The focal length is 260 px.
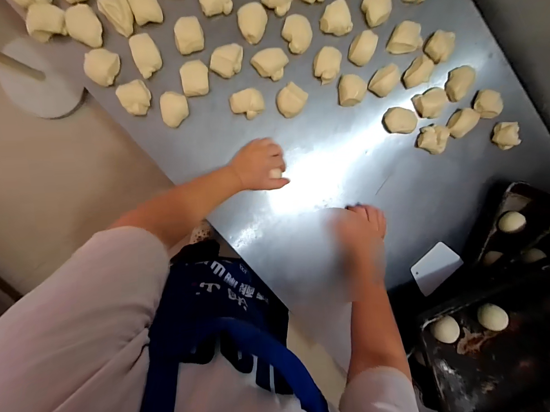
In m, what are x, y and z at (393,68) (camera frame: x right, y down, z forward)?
(0.257, -0.298, 0.554)

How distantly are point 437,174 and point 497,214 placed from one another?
0.183 m

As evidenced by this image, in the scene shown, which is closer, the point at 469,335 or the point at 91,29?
the point at 91,29

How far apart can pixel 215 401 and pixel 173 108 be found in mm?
507

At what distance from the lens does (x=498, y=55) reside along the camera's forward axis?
0.632 metres

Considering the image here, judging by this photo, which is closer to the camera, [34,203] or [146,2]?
[146,2]

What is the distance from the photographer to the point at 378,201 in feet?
2.123

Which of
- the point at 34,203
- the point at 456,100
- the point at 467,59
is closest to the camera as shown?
the point at 456,100

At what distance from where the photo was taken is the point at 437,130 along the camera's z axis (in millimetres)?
596

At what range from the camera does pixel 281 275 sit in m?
0.639

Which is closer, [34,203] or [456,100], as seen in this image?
[456,100]

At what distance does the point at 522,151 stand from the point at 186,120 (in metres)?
0.904

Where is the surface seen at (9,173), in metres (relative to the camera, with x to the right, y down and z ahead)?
(-1.360, -0.165, 1.312)

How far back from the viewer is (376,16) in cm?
55.2

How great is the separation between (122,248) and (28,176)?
1559 millimetres

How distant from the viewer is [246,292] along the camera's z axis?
709 millimetres

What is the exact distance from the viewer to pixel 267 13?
1.798 feet

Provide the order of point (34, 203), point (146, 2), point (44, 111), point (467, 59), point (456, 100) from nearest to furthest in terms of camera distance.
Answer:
point (146, 2)
point (456, 100)
point (467, 59)
point (44, 111)
point (34, 203)

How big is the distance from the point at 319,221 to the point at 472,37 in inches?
23.59

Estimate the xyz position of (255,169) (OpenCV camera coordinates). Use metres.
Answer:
(-0.040, -0.076, 0.539)

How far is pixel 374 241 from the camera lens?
0.634 meters

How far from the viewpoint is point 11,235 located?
139.4 cm

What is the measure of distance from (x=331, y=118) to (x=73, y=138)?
147.2 cm
